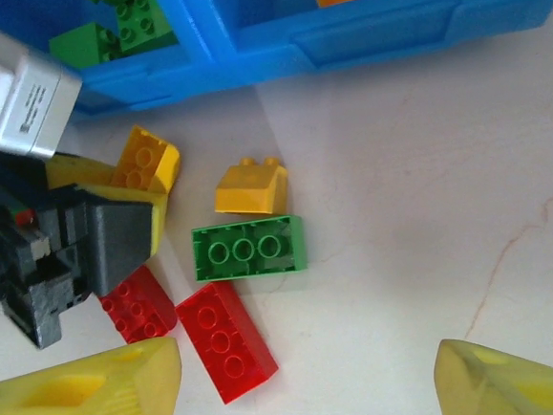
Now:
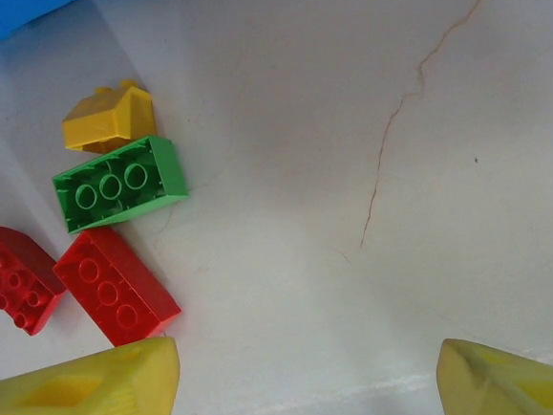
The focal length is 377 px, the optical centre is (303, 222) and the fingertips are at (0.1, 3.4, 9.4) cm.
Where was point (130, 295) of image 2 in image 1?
[240, 348]
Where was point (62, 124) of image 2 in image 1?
[216, 190]
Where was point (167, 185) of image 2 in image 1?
[297, 262]
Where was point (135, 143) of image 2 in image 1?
[275, 218]
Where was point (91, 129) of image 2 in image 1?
[241, 200]
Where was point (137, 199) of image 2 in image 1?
[266, 266]
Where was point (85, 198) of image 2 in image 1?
[217, 253]
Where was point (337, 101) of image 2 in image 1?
[461, 217]
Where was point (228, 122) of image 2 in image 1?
[355, 212]
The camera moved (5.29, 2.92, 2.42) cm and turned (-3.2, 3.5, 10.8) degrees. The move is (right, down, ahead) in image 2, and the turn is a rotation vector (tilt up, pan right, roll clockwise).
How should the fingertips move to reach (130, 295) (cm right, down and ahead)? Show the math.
Same point in image 1: (240, 348)
Lens distortion: small
With the camera's turn undone = (240, 348) rotated by (3.2, -3.5, -10.8) degrees = (240, 338)
Disparity in x = 240 - 130 = 110 px
Pixels from centre = 240 - 303 = -63 px
Depth = (focal length · move right - pixels from centre · move ahead) / disparity = (377 · 5.29 - (-63) · 2.42) / 110 = (1994.33 - (-152.46)) / 110 = 2146.79 / 110 = 19.5 cm
Right of the camera ≈ -9.1 cm
Down from the camera ≈ 3.8 cm
From the fingertips = (right, down, depth) - fingertips = (-9.1, 3.8, 19.5) - (0.1, 3.4, 9.4) = (-9.2, 0.4, 10.1) cm
Between the fingers? no
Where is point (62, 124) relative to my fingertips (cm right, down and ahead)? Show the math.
Same point in image 1: (216, 190)
Lens distortion: small
With the camera's turn undone = (216, 190) rotated by (3.2, -3.5, -10.8) degrees = (184, 188)
Disparity in x = 184 - 62 = 122 px
Pixels from centre = 184 - 303 = -119 px
Depth = (focal length · move right - pixels from centre · move ahead) / disparity = (377 · 5.29 - (-119) · 2.42) / 122 = (1994.33 - (-287.98)) / 122 = 2282.31 / 122 = 18.7 cm
Right of the camera ≈ -12.1 cm
Down from the camera ≈ -4.9 cm
From the fingertips = (right, down, depth) - fingertips = (-12.1, -4.9, 18.7) - (0.1, 3.4, 9.4) = (-12.2, -8.3, 9.3) cm
Between the fingers? no
